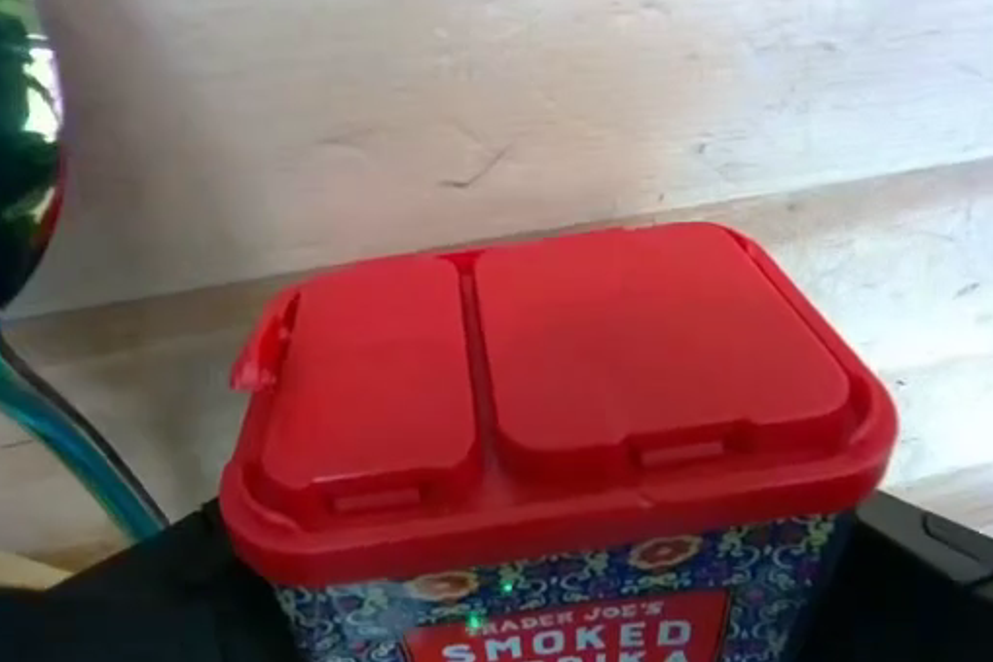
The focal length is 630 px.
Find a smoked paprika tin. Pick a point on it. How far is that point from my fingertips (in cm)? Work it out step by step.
Where the fingertips would meet: pixel (544, 455), depth ~ 11.0 cm
Smoked paprika tin: pixel (555, 466), depth ~ 5.9 cm
Forward = object depth - fingertip depth = 5.9 - 11.0 = -5.1 cm
Right of the fingertips ~ -0.4 cm
Down from the fingertips ~ -0.8 cm
Distance = sqrt(forward**2 + right**2 + down**2) = sqrt((-5.1)**2 + (-0.4)**2 + (-0.8)**2) = 5.2 cm
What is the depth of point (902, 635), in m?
0.065
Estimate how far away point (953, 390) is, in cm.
13.8
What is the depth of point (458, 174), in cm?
8.4
